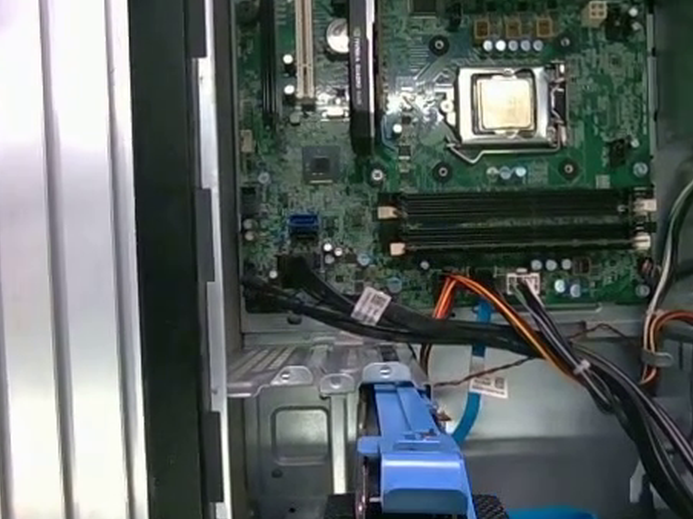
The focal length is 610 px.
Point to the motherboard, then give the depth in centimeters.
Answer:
(497, 98), 35.7 centimeters

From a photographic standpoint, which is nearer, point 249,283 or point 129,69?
point 129,69

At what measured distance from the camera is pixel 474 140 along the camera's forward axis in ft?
1.171

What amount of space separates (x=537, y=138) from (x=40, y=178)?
304 millimetres

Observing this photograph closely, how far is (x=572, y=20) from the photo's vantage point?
36.2 cm

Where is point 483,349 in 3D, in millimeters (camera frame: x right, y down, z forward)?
(73, 48, 318)

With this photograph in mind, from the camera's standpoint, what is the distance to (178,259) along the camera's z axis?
0.668ft

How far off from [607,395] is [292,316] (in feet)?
0.603

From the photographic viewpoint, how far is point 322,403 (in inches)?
14.73

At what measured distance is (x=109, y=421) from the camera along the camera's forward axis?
1.241 ft

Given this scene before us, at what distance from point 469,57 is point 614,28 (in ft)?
0.288

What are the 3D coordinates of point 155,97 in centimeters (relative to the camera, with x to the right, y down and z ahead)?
(-6.3, -5.3, 20.5)

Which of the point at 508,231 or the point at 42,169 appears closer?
the point at 508,231

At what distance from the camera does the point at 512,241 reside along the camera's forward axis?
35.2cm

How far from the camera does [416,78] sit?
1.189 feet

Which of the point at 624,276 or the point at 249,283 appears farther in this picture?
the point at 624,276

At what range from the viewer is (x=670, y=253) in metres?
0.356

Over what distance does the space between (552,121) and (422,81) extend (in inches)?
3.17
